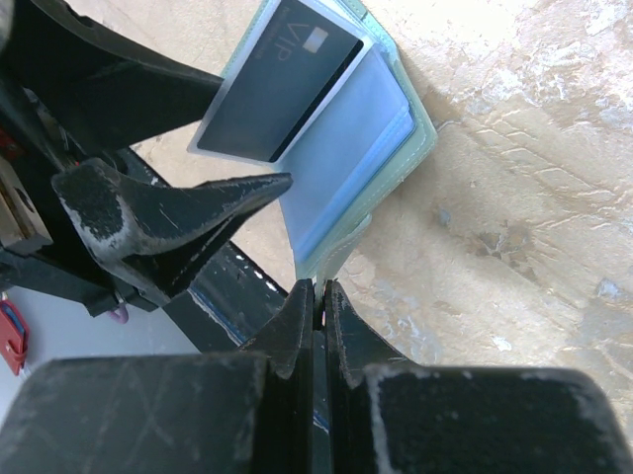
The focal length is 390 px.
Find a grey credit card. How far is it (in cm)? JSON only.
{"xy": [302, 53], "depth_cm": 16.7}
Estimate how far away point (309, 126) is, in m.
0.20
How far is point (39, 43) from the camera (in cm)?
11.4
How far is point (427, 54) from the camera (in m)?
0.18
